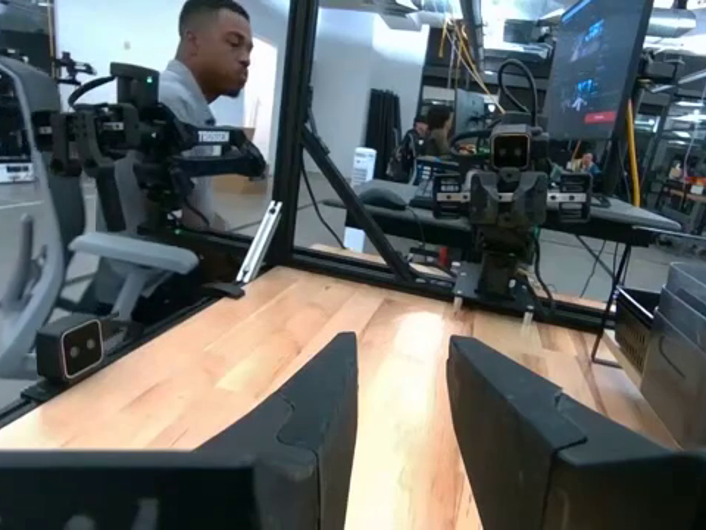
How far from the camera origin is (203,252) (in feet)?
2.823

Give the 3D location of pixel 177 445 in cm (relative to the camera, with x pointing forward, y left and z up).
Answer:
(36.4, 13.4, -13.7)

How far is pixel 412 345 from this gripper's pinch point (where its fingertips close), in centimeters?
49.0

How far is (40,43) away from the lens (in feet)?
13.354

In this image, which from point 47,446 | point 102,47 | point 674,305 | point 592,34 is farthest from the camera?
point 102,47

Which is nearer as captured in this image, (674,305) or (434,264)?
(674,305)

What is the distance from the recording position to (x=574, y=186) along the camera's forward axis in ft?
1.868

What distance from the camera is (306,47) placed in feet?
2.418

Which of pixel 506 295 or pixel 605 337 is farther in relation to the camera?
pixel 506 295

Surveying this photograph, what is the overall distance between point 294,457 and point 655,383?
49.1cm

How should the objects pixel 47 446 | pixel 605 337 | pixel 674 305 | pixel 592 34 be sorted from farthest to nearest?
pixel 592 34 > pixel 605 337 > pixel 674 305 > pixel 47 446

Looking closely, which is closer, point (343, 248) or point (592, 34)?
point (343, 248)

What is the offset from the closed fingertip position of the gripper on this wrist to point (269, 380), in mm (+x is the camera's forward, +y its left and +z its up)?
(358, 94, -94)

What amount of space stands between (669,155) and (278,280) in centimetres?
493.3

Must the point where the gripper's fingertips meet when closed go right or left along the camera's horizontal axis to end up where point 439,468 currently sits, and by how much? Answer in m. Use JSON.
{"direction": "right", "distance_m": 0.056}

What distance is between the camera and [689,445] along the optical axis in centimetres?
37.9

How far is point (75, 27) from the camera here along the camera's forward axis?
13.740 ft

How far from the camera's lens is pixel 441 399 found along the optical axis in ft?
1.563

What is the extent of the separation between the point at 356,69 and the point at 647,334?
482.2 centimetres

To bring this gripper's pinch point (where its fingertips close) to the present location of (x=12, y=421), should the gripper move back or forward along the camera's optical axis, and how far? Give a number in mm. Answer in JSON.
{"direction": "forward", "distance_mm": 251}

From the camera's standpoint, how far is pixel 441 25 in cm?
452.1

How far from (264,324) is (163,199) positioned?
41.1cm

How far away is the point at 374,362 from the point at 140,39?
498.7 centimetres

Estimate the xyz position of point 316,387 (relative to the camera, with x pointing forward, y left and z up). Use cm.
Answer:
(7.6, 0.6, -2.0)

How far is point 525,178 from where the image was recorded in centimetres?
55.4

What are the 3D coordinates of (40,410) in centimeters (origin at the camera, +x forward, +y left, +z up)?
(37.6, 24.6, -11.4)

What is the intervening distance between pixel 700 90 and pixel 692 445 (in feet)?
17.373
